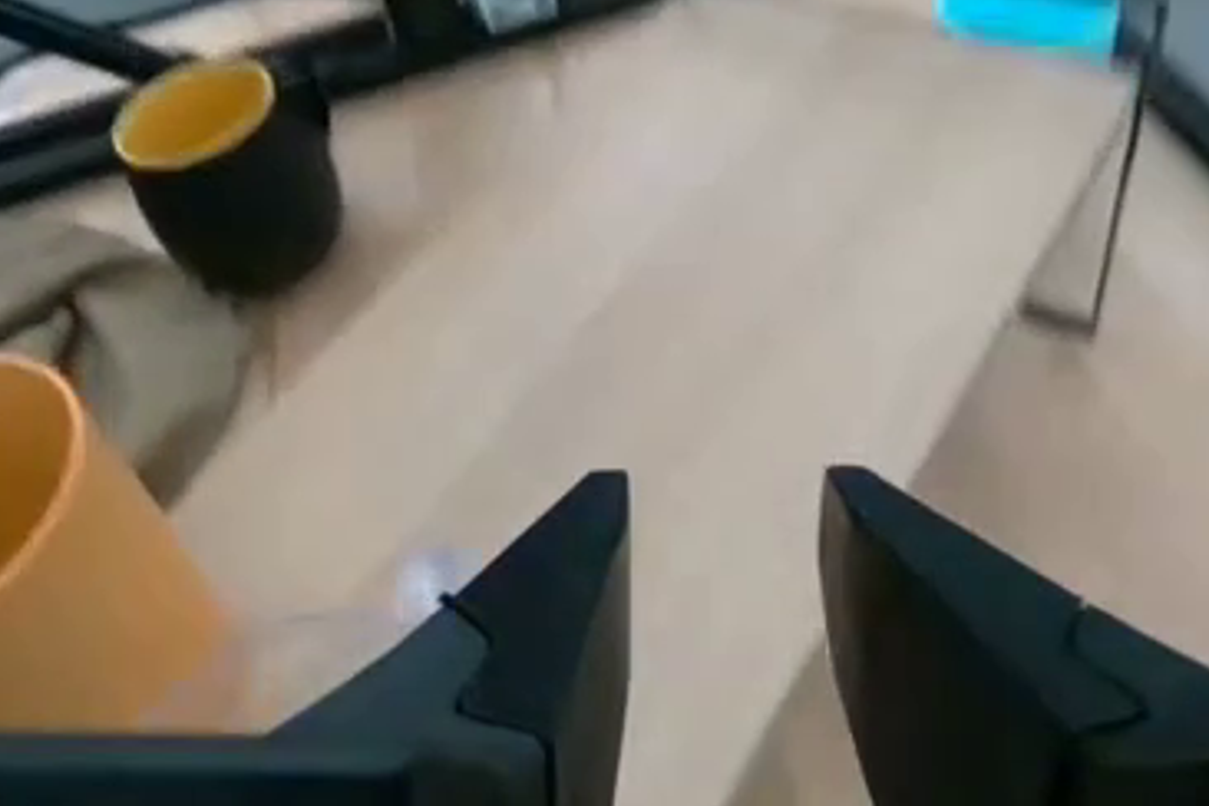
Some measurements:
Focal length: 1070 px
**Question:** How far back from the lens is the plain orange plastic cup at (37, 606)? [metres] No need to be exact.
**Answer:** 0.21 metres.

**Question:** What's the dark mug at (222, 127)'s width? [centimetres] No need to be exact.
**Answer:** 10 centimetres.

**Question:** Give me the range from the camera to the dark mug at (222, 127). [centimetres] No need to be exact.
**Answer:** 59 centimetres.

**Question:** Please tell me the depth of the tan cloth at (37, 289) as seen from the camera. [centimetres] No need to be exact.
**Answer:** 61 centimetres.

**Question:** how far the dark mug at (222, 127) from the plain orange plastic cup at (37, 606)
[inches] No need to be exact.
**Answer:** 17 inches.

